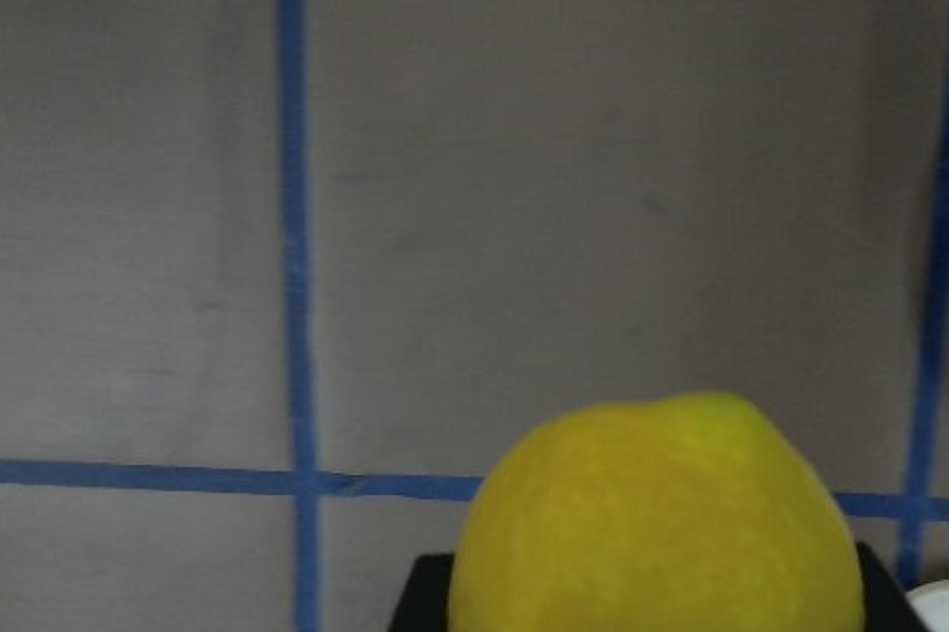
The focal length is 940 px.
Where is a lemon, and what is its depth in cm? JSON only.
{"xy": [657, 580], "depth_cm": 12.5}
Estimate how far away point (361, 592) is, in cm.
37.1
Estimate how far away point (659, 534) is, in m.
0.13
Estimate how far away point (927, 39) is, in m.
0.33
